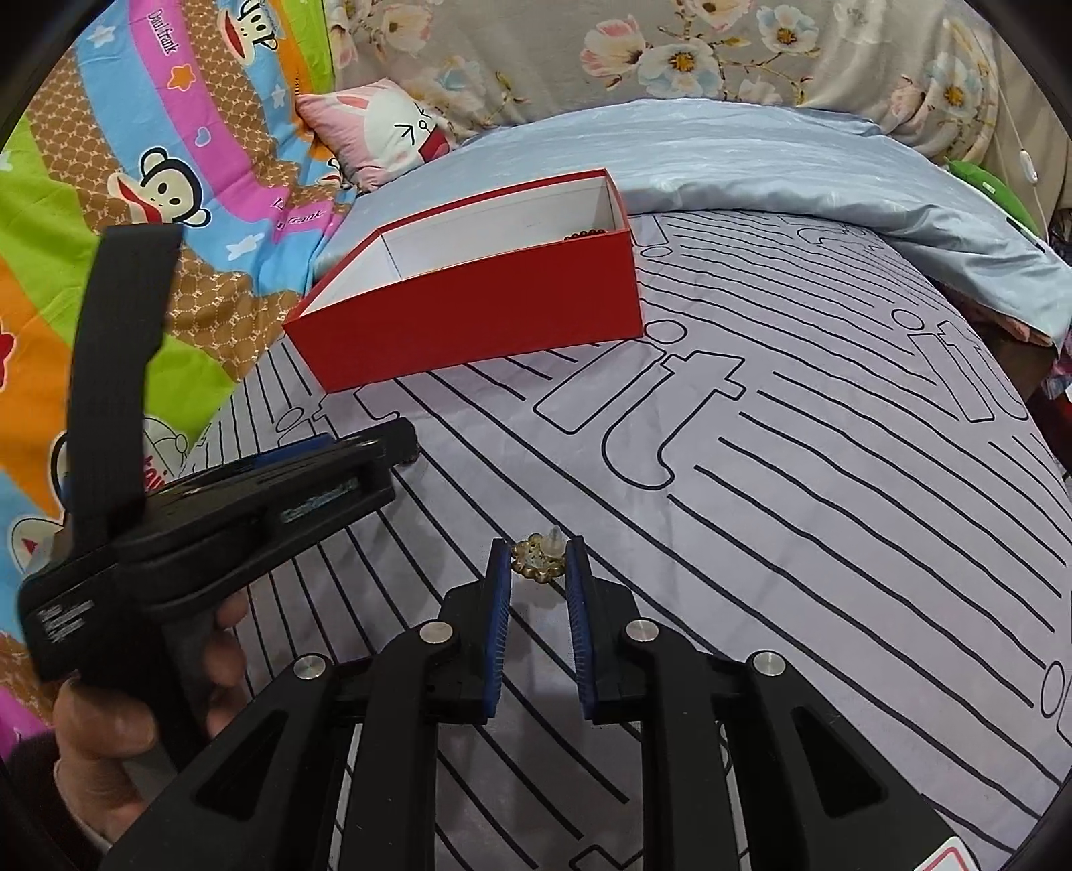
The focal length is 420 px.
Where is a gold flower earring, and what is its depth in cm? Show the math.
Pixel: (537, 563)
Edge pixels: (530, 536), (551, 579)
Span in the image = √((551 - 530)² + (579 - 536)²) = 48 px
Real span ≈ 1.6 cm
Depth = focal length · real span / span in the image = 420 · 1.6 / 48 = 14.0 cm
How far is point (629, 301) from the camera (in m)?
0.209
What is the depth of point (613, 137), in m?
0.580
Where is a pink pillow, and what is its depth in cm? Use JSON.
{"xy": [389, 135], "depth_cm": 73.1}
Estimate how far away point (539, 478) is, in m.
0.181
